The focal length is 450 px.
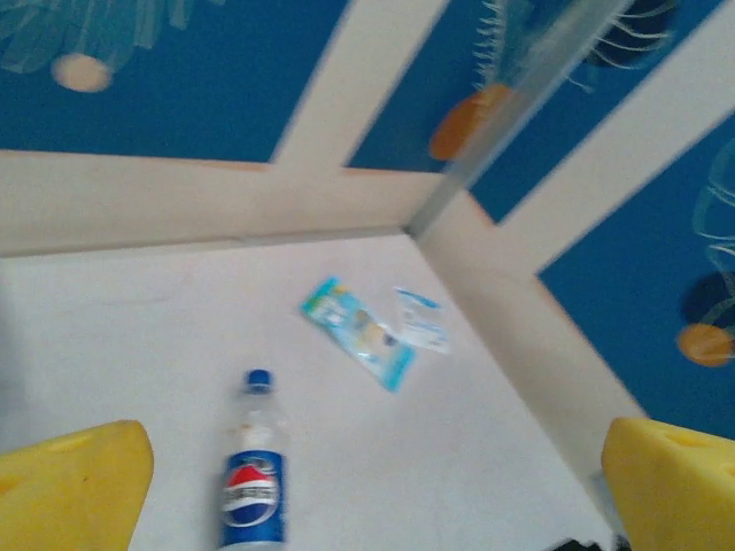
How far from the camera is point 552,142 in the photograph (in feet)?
2.410

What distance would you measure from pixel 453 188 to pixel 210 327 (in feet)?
1.737

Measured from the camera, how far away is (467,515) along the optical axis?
21.94 inches

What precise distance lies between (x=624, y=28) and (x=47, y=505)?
0.810 m

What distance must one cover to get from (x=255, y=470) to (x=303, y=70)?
0.413 metres

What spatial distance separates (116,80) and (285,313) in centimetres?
32.8

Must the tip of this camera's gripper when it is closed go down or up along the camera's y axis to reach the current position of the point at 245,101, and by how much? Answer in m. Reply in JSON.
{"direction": "up", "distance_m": 0.223}

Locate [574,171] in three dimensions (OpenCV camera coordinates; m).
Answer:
(0.330, -0.165, 0.718)

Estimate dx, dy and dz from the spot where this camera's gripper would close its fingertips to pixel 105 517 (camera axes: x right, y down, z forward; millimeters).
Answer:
(-49, 9, -14)

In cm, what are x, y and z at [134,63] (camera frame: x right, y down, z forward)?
(-20.6, -18.7, 39.5)

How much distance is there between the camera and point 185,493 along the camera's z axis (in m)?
0.415

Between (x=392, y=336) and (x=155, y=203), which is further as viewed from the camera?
(x=392, y=336)

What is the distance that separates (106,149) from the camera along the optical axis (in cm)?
44.7

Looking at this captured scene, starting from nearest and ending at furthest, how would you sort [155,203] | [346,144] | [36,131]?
1. [36,131]
2. [155,203]
3. [346,144]

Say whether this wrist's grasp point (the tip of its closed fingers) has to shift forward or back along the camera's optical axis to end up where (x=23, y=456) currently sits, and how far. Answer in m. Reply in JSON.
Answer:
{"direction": "back", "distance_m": 0.018}

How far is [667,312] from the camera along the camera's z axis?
649 mm

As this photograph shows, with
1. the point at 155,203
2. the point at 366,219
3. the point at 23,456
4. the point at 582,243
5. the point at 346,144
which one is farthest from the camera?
the point at 366,219

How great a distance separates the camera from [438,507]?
0.544 m

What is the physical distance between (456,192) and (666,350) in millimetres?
435

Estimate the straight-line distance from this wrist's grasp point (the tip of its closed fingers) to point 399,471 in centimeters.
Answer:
49.9

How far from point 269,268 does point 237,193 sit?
114 mm

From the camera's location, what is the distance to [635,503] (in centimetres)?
8.4

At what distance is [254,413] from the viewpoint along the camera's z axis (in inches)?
19.29

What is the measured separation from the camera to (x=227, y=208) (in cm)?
61.3

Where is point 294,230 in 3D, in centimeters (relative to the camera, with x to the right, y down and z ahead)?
(-12.0, -7.3, 74.1)

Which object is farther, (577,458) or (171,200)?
(577,458)

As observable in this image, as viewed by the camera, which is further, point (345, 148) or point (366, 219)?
point (366, 219)
